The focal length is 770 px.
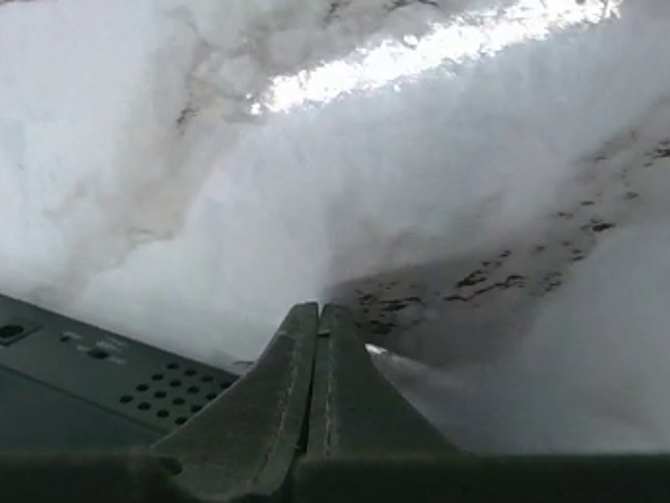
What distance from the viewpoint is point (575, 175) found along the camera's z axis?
120mm

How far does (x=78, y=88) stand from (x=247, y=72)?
0.150 feet

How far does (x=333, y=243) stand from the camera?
0.148 metres

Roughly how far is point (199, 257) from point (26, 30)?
6.4 cm

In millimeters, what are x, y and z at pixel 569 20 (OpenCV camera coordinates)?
(35, -35, 113)

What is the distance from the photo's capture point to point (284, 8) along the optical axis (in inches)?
5.34

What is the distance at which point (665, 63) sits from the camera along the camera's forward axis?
108mm

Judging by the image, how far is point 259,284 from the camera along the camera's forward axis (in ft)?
0.527

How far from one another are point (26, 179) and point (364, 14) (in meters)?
0.101

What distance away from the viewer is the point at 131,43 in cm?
15.5

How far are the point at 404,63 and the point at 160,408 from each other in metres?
0.088

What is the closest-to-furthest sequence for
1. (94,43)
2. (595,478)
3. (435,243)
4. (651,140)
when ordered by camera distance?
1. (595,478)
2. (651,140)
3. (435,243)
4. (94,43)

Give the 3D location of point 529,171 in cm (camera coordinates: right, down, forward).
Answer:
(3.2, -1.3, 12.4)

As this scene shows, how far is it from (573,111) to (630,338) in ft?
0.128

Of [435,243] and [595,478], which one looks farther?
[435,243]

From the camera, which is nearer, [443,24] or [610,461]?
[610,461]

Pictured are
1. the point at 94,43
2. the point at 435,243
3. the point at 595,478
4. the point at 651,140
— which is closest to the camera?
the point at 595,478

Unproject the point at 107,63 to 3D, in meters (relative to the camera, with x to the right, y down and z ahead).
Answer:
(-0.048, -0.040, 0.160)

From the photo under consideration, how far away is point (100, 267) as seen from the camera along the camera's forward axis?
18.3cm

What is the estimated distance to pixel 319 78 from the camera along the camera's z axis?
137mm

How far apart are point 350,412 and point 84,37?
0.109 metres

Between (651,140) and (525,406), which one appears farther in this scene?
(525,406)

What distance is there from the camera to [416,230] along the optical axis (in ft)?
0.452
